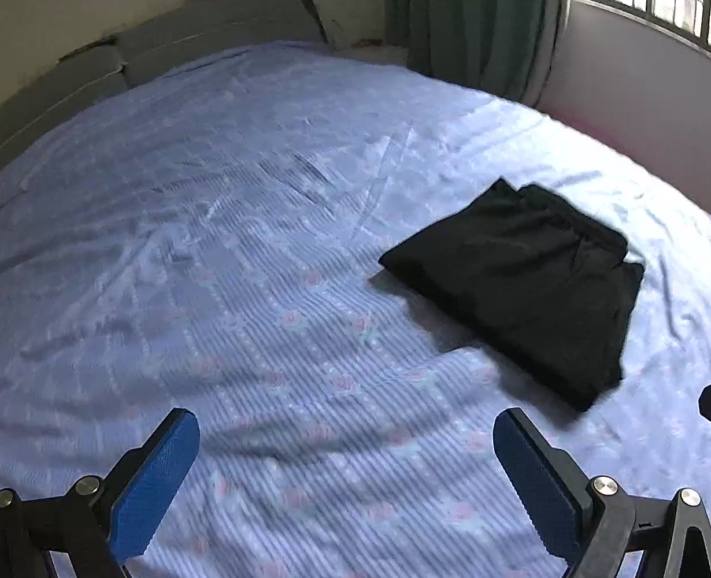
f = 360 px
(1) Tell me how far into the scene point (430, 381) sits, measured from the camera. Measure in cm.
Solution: 31.7cm from the camera.
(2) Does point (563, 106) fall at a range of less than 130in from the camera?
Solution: yes
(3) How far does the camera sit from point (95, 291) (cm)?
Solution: Point (95, 291) sits about 42.0cm away.
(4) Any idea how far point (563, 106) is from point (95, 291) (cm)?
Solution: Straight line: 189.8cm.
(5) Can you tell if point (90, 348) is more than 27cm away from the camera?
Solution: yes
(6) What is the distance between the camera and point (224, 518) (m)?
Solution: Point (224, 518) sits about 0.241m away.
